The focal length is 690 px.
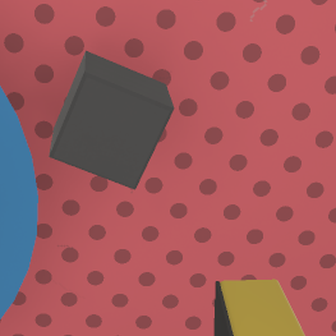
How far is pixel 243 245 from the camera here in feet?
0.792

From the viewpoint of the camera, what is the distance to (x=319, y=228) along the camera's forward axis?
0.241 metres

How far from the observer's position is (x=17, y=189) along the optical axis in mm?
206

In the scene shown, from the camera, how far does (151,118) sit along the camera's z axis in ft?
0.629

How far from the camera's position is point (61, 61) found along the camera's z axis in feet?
0.690

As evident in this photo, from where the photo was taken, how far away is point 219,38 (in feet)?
0.697
